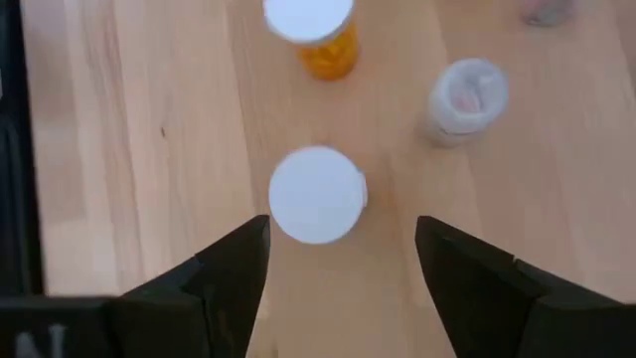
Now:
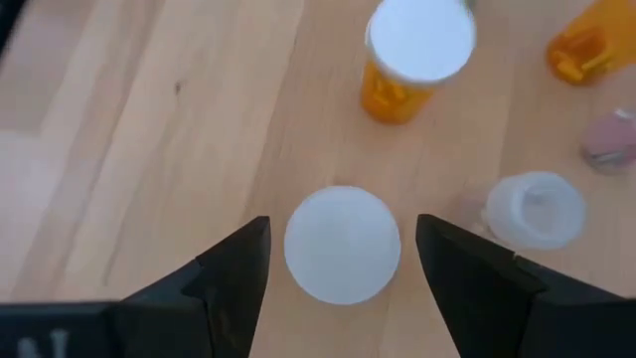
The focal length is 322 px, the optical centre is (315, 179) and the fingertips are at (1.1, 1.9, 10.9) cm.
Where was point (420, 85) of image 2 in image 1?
[340, 31]
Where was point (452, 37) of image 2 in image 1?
out of view
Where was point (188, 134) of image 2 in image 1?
[187, 163]
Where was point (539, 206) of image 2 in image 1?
[470, 86]
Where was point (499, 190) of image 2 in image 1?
[432, 90]
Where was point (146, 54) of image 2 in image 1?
[128, 117]
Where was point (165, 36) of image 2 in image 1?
[134, 95]
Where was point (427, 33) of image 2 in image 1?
out of view
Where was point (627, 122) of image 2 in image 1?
out of view
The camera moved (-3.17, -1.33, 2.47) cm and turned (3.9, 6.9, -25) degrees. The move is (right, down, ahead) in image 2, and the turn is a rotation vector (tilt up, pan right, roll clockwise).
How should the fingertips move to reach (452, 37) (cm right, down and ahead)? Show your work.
In image 1: out of view, so can't triangulate
Depth by eye ≈ 13.6 cm
Right of the camera = (x - centre x) · depth / focal length = (452 - 315) · 13.6 / 322 = 5.8 cm
Down from the camera = (y - centre y) · depth / focal length = (37 - 179) · 13.6 / 322 = -6.0 cm
Offset = (right, down, depth) - fingertips = (5.8, -6.0, 13.6) - (1.1, 1.9, 10.9) = (4.7, -7.9, 2.7) cm
Between the fingers? no
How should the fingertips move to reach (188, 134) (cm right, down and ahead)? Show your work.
In image 1: (187, 163)
Lens distortion: small
Without the rotation = (187, 163) rotated by (-3.9, -6.9, 25) degrees = (157, 120)
Disparity in x = 157 - 188 = -31 px
Pixels from centre = 157 - 315 = -158 px
Depth = (focal length · move right - pixels from centre · move ahead) / disparity = (322 · (-3.17) - (-158) · 2.47) / (-31) = (-1020.74 - (-390.26)) / (-31) = -630.48 / (-31) = 20.3 cm
Right of the camera = (x - centre x) · depth / focal length = (188 - 315) · 20.3 / 322 = -8.0 cm
Down from the camera = (y - centre y) · depth / focal length = (134 - 179) · 20.3 / 322 = -2.8 cm
Offset = (right, down, depth) - fingertips = (-8.0, -2.8, 20.3) - (1.1, 1.9, 10.9) = (-9.1, -4.7, 9.4) cm
Between the fingers? no
